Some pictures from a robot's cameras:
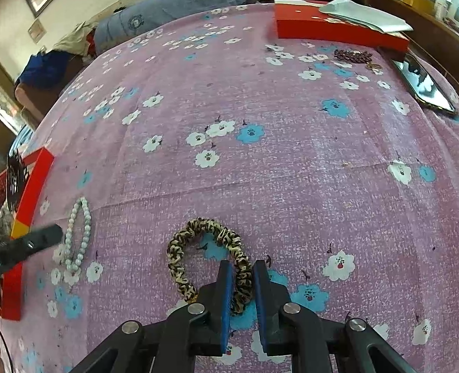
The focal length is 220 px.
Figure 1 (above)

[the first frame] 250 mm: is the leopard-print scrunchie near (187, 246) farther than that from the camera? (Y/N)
N
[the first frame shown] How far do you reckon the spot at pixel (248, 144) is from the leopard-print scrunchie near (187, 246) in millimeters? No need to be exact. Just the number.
93
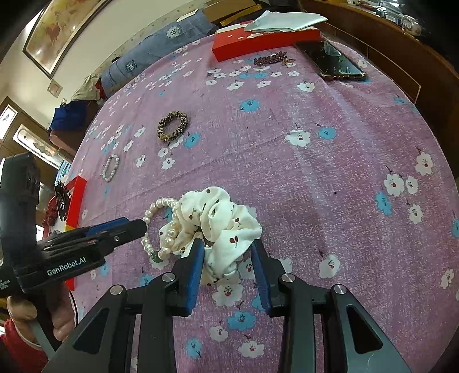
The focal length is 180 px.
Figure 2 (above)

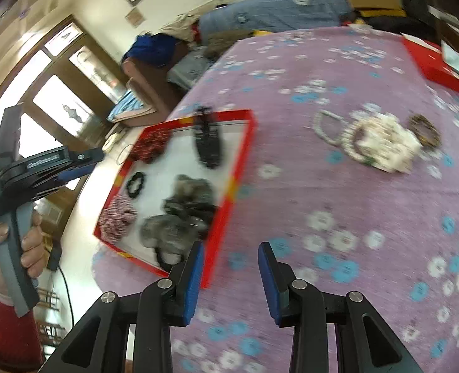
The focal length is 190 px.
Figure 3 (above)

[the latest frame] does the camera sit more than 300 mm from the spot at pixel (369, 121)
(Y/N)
N
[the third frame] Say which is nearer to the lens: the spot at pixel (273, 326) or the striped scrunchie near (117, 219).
spot at pixel (273, 326)
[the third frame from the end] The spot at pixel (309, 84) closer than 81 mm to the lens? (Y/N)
N
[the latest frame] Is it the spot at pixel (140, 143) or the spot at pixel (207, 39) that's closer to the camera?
spot at pixel (140, 143)
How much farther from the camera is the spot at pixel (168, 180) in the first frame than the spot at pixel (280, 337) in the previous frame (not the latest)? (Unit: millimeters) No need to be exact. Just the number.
72
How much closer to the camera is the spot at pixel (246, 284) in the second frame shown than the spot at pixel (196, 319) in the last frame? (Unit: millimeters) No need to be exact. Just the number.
53
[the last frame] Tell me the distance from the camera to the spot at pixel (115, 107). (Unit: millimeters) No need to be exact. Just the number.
2552
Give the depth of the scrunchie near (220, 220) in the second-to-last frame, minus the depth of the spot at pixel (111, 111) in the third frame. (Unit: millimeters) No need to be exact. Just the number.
-2443
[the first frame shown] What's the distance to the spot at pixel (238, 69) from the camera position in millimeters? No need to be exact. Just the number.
244
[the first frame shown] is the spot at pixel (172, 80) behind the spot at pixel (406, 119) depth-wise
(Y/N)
Y
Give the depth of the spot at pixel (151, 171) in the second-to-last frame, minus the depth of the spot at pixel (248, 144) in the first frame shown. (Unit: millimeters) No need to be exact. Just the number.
52
